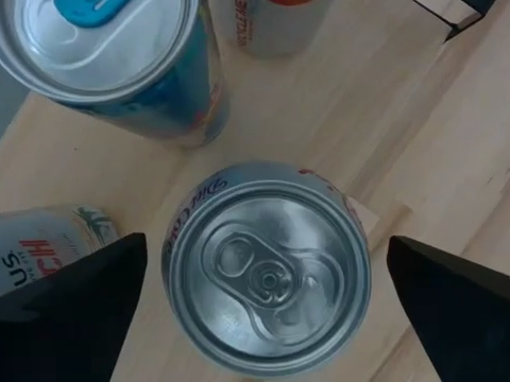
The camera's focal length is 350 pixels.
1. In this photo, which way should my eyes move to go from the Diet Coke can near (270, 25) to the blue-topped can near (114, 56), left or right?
left
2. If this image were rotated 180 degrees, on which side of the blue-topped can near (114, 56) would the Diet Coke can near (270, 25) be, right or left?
left
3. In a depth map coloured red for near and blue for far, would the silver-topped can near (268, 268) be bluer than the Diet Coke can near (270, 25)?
no
